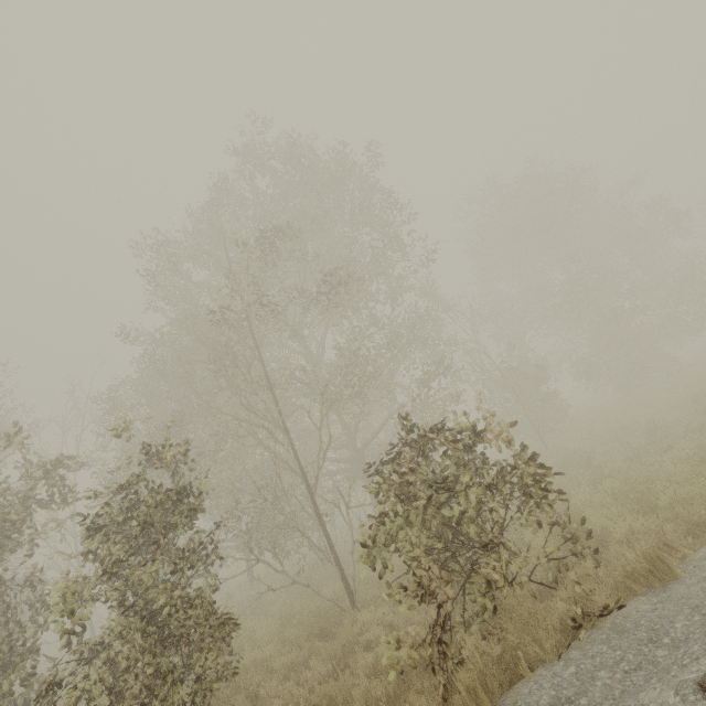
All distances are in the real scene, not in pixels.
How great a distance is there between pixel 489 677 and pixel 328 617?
438 cm

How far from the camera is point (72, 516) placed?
7871 mm

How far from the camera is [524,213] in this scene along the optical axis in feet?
86.5

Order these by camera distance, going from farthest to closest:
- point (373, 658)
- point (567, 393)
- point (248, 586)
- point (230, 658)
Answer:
1. point (567, 393)
2. point (248, 586)
3. point (230, 658)
4. point (373, 658)

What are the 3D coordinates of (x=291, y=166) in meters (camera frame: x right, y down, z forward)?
(-2.82, -8.62, 16.27)

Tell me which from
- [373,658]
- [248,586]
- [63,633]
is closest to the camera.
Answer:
[63,633]

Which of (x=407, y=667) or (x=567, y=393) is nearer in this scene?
(x=407, y=667)

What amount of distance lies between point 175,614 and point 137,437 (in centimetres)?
1347

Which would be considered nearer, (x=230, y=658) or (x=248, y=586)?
(x=230, y=658)

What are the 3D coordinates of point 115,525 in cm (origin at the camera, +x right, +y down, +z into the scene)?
(-369, 268, 547)

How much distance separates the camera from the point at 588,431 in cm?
1608

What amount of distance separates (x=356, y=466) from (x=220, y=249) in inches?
472

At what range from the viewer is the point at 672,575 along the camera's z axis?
13.4ft

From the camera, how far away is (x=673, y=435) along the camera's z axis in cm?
1013

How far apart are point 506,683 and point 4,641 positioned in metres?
8.37

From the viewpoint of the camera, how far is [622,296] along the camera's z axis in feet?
72.4

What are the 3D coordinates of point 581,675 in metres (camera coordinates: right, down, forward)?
(2.13, 3.00, 3.29)

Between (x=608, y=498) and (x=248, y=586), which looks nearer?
(x=608, y=498)

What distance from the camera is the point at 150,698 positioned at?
180 inches

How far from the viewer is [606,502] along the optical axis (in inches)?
303

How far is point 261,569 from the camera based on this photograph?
20.5 meters

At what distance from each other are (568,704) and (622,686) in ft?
1.56

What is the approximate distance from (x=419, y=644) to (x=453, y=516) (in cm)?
164
